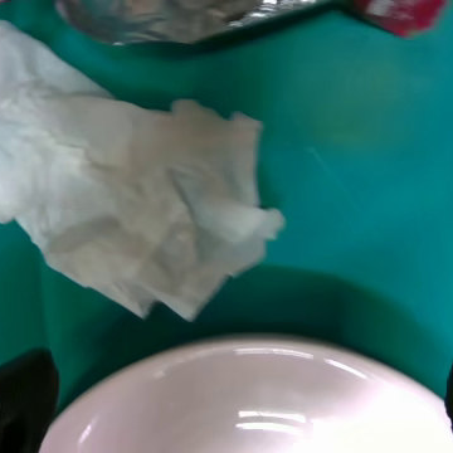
1. Is the target, the teal tray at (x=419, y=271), left or right of where the fingers are?
For the teal tray, it's right.
2. My fingers vs the white plate at (x=232, y=395): how far apart, left to right?
Just about 0.7cm left.
3. Would lining up on the white tissue mean heading right?
No
4. would 7cm of forward travel leave the gripper short of the white tissue
No
5. Using the camera on my hand, how far up or down is the white plate at (x=232, y=395) from where I point?
Shift 4.8cm down to line up.
6. In image space from the wrist cam, does the gripper go up or down toward the white tissue?
Up, in the image.
